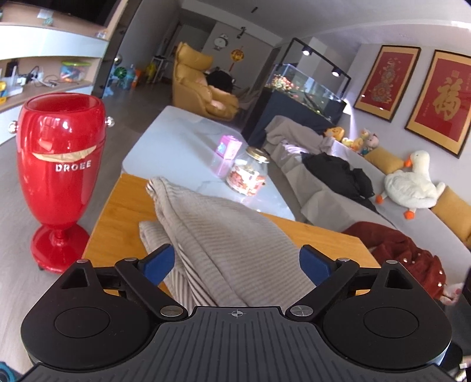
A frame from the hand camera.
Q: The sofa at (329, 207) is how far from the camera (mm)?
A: 1218 mm
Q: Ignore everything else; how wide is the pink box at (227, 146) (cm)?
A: 8.9 cm
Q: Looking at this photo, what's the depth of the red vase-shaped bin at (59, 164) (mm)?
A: 356 mm
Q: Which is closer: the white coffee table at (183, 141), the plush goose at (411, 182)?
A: the white coffee table
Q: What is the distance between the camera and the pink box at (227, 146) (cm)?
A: 92.7 cm
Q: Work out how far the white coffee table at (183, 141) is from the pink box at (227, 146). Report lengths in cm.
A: 19.7 cm
